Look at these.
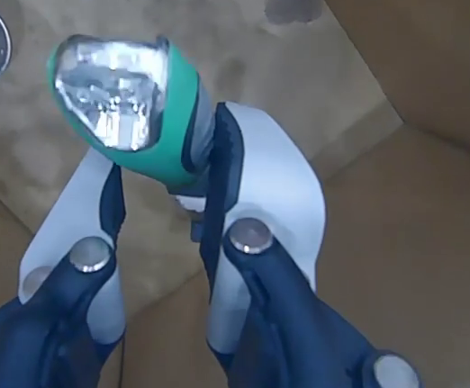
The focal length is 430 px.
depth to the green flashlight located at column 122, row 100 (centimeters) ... 7.3
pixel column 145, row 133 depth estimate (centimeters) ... 7.8
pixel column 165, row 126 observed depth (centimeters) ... 8.0
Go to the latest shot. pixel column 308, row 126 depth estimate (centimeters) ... 26.1
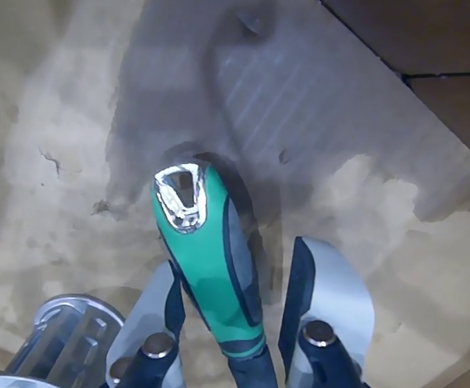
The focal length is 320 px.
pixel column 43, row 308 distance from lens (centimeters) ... 14.3
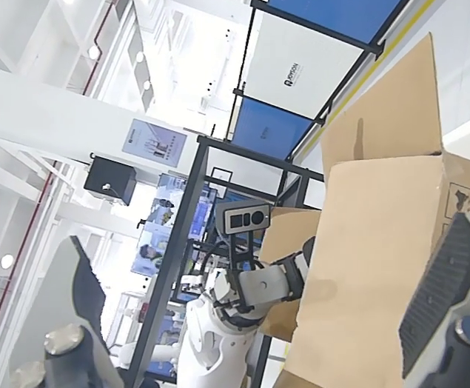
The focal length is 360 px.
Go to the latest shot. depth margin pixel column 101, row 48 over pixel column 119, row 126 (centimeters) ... 163.3
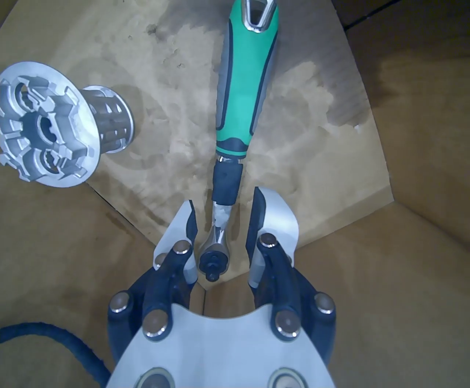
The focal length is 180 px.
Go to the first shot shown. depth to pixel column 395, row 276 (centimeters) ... 19.6
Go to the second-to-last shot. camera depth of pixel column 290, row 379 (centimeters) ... 48.5
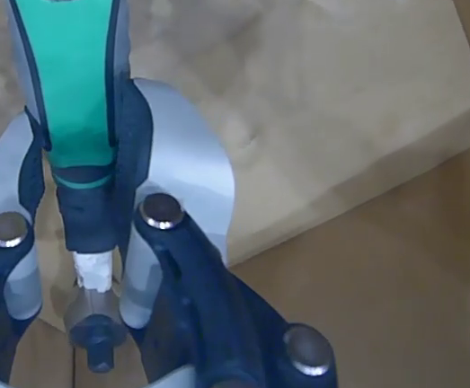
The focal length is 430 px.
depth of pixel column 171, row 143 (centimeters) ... 9.4
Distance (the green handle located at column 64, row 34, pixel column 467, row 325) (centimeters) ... 15.7
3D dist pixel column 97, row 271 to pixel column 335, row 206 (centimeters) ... 11.6
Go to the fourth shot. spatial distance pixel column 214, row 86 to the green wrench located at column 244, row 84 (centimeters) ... 3.0
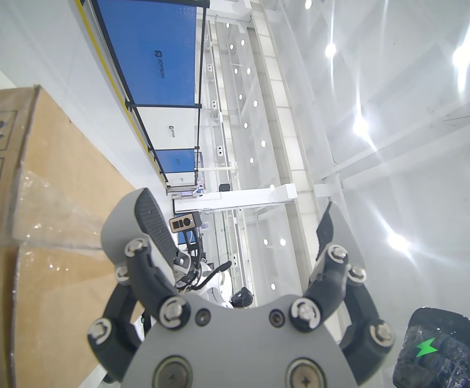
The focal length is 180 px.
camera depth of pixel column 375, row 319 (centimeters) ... 6.3
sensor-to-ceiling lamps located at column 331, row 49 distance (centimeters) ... 392.4
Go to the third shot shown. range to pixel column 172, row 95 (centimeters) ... 588.0
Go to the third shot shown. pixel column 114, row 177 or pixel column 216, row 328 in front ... pixel column 216, row 328
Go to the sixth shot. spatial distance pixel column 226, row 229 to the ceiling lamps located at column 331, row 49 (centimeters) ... 623.1
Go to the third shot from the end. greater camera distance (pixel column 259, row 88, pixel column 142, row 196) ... pixel column 142, row 196
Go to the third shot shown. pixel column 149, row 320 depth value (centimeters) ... 96.3
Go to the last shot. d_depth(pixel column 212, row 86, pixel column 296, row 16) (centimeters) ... 206.0
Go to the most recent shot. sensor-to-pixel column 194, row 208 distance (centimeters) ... 612.1
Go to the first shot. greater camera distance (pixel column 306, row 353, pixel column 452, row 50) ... pixel column 452, row 50
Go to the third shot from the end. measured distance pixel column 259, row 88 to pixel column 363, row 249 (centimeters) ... 14.9
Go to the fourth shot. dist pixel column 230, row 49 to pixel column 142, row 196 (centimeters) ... 12.7
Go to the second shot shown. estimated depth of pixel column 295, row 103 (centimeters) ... 11.6
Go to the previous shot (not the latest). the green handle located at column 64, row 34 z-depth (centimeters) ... 7.8
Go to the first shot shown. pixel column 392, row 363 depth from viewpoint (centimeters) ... 7.7
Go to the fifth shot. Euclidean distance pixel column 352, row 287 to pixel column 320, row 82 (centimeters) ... 8.2
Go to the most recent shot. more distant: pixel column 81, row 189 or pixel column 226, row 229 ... pixel column 226, row 229
